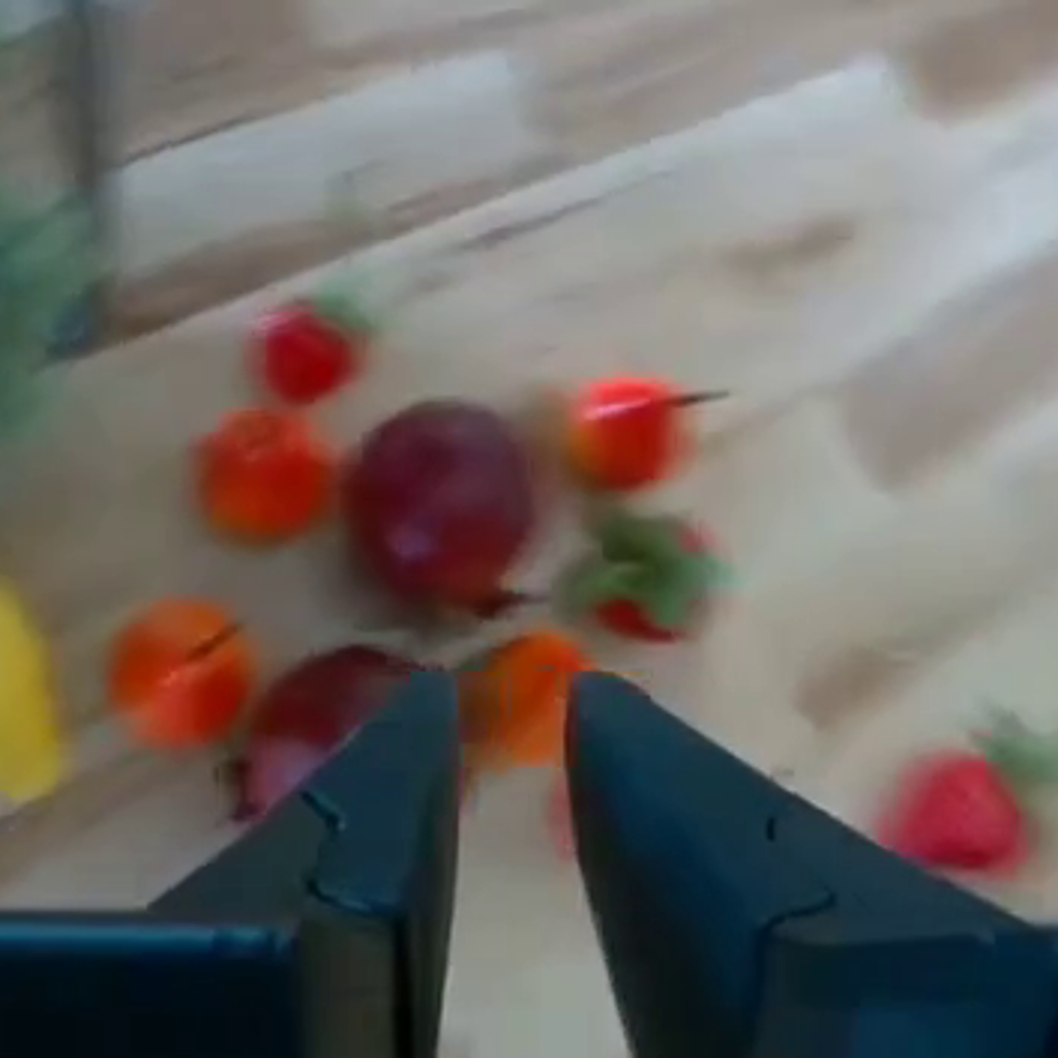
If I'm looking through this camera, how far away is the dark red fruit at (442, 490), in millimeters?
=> 218 millimeters.
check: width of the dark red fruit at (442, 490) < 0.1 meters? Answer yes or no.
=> Yes.
